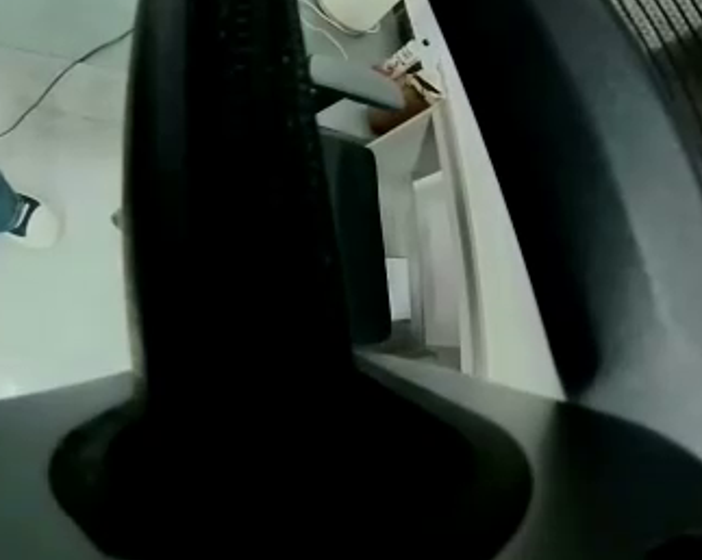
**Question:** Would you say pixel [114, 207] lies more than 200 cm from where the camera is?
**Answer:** Nope.

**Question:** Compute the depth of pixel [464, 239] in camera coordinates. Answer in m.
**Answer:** ~0.713 m.

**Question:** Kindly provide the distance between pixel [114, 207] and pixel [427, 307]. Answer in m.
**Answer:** ~1.099 m.

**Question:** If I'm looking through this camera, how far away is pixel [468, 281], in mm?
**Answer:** ~710 mm.

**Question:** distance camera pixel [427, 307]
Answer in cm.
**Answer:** ~120.0 cm.

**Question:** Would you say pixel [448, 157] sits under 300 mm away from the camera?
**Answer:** Nope.

